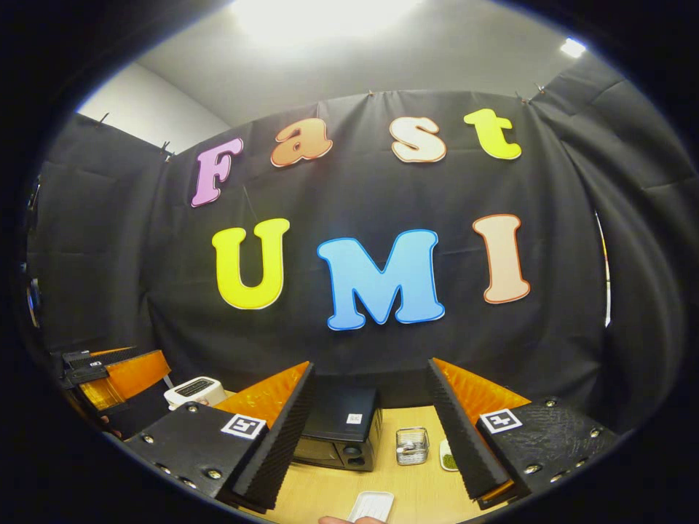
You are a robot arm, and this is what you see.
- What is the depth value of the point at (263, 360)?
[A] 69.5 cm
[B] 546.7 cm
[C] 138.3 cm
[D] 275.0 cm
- [A]
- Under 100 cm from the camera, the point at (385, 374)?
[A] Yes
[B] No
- [A]
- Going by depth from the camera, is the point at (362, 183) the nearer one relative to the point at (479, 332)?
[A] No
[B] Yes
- [A]
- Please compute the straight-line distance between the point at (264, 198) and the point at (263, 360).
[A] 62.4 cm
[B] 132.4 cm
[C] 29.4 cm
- [A]
